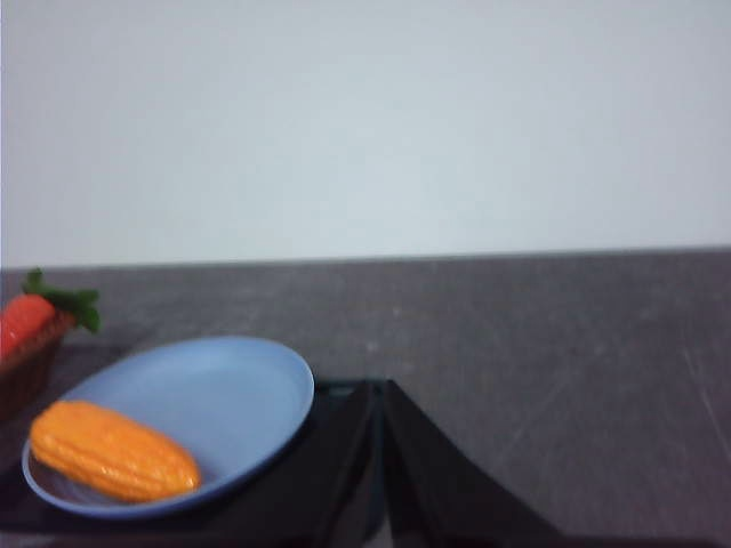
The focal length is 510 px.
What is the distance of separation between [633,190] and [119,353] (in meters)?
0.66

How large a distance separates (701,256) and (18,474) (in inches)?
30.25

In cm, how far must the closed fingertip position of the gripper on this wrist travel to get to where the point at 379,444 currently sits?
26.0

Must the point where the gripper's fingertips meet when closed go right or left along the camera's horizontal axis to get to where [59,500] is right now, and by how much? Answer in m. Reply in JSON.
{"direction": "left", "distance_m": 0.186}

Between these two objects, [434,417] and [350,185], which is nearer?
[434,417]

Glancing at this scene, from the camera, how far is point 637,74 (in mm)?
636

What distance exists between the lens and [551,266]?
0.68 m

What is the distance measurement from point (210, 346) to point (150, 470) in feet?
0.57

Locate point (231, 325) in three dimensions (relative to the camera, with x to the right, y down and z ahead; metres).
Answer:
(-0.162, 0.061, 0.584)

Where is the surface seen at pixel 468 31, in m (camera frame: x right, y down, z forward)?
(0.116, -0.297, 0.637)

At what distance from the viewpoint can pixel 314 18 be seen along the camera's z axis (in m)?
0.65

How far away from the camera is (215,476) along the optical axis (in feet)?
1.13

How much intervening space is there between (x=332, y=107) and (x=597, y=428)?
0.51 metres

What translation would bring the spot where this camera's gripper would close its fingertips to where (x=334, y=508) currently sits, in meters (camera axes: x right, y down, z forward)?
(-0.007, 0.003, -0.051)

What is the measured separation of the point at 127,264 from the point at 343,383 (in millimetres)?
531

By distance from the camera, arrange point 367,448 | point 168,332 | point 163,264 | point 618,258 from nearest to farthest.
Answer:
point 367,448
point 168,332
point 618,258
point 163,264

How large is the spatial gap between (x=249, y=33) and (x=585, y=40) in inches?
16.46

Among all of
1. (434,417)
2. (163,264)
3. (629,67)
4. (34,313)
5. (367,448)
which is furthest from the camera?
(163,264)

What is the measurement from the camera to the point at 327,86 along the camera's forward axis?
679 mm

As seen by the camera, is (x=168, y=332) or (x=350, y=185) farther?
(x=350, y=185)

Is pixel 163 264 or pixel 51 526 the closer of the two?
pixel 51 526

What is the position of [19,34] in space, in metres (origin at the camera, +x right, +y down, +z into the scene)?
(-0.481, -0.323, 0.694)

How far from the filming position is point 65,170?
76.8 cm

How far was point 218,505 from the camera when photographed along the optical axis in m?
0.32

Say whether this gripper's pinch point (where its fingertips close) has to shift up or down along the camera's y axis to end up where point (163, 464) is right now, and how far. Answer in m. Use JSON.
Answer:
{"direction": "down", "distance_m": 0.086}

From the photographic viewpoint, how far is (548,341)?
49.4 centimetres

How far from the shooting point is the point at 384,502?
0.32 metres
